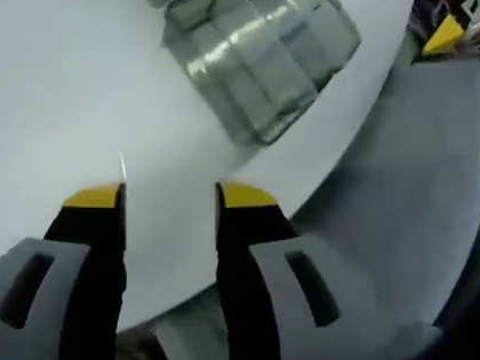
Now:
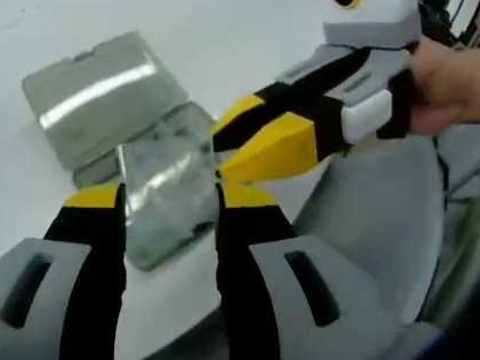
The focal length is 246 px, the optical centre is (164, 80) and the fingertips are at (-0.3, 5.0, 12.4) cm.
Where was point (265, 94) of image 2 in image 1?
out of view
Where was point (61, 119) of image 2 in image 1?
out of view
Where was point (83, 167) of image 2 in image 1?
[179, 1]
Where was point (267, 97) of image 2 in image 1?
out of view
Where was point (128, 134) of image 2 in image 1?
out of view
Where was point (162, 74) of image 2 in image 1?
out of view
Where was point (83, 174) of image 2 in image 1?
[178, 8]
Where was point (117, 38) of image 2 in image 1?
out of view
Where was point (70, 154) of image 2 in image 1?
out of view
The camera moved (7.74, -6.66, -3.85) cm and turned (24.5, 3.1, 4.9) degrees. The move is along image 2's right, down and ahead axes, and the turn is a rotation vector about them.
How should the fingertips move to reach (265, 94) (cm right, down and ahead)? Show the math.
In image 1: out of view, so can't triangulate
Depth by eye ≈ 15.1 cm
Right of the camera ≈ 6.7 cm
Down from the camera ≈ 0.9 cm
Offset = (right, down, depth) - fingertips = (6.7, 0.9, 15.1) - (-0.3, 5.0, 12.4) = (7.0, -4.1, 2.7) cm
Would closing now pinch that exact spot? no
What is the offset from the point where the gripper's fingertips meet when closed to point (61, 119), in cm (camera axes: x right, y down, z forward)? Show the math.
In image 1: out of view, so can't triangulate
Depth by eye ≈ 24.7 cm
Right of the camera ≈ -11.1 cm
Down from the camera ≈ 4.3 cm
Offset = (right, down, depth) - fingertips = (-11.1, 4.3, 24.7) - (-0.3, 5.0, 12.4) = (-10.8, -0.7, 12.3) cm
Would closing now pinch that exact spot? no
